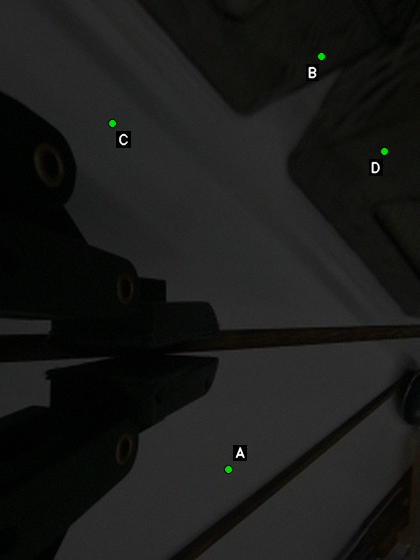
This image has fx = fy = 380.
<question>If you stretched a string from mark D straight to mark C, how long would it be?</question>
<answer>~110 mm</answer>
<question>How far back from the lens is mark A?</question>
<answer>~190 mm</answer>
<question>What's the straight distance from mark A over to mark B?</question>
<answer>~186 mm</answer>
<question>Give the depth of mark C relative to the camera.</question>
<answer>~155 mm</answer>
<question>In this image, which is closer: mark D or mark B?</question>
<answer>mark B</answer>
